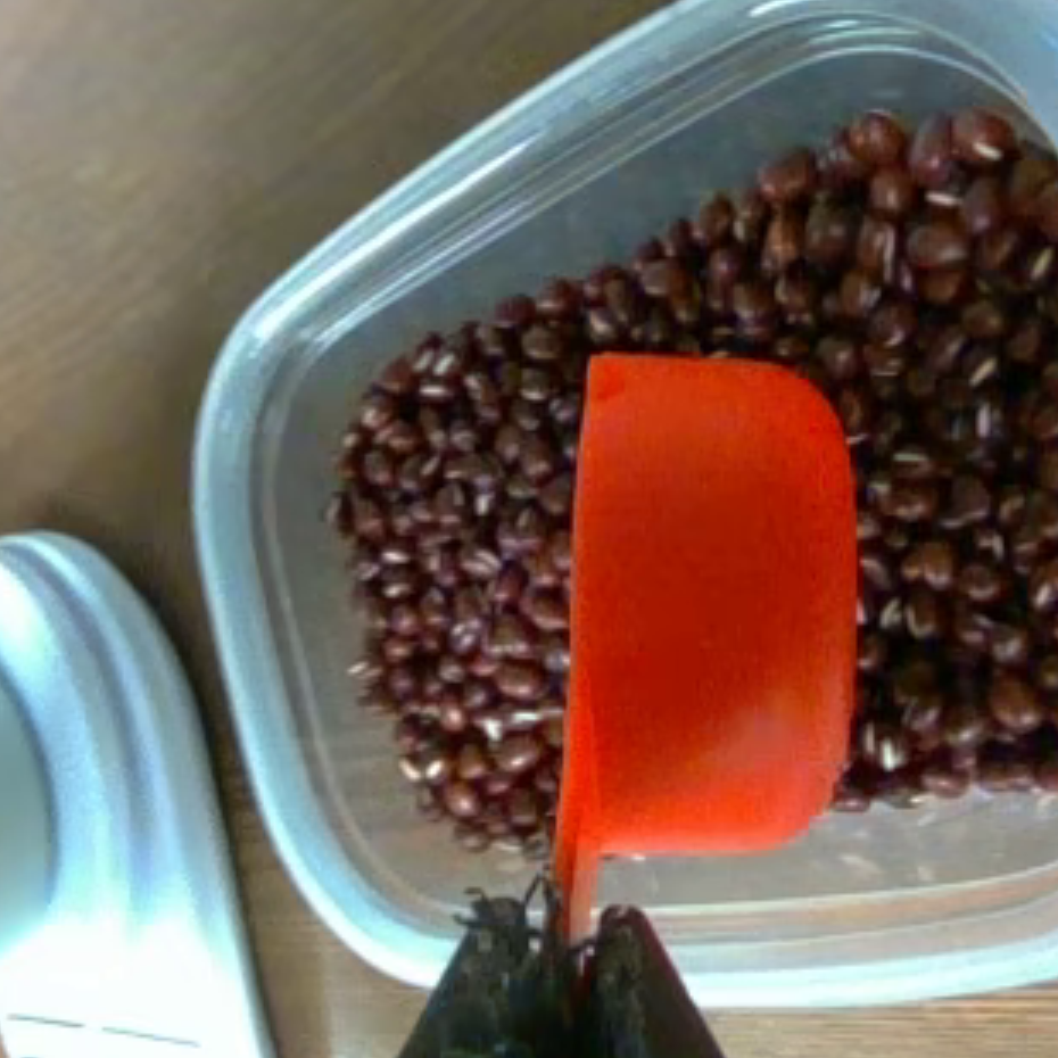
Does the scoop stretch wider than 1 cm?
Answer: yep
Compute the real length of the scoop. Round it.
Answer: I'd guess 5 cm.
How far is the scoop from where the picture was taken? Round it.
Answer: The depth is 11 cm.
